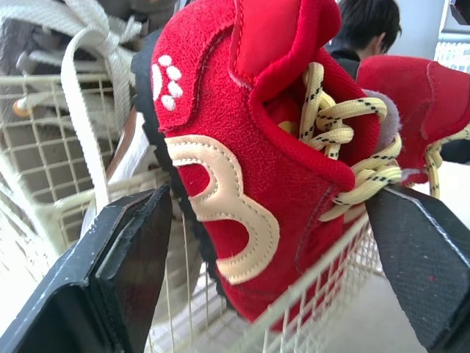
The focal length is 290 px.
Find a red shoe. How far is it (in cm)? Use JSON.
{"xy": [229, 62], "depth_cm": 8.3}
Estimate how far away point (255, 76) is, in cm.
8.3
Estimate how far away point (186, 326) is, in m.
0.21
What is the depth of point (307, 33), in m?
0.08
